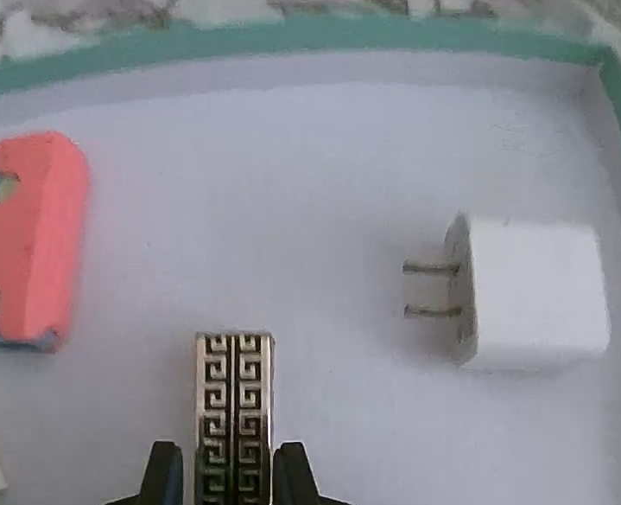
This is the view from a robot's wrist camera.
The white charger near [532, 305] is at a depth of 13.3 cm.
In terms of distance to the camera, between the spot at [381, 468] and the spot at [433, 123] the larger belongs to the spot at [433, 123].
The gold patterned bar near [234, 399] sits 13.1 cm from the camera.
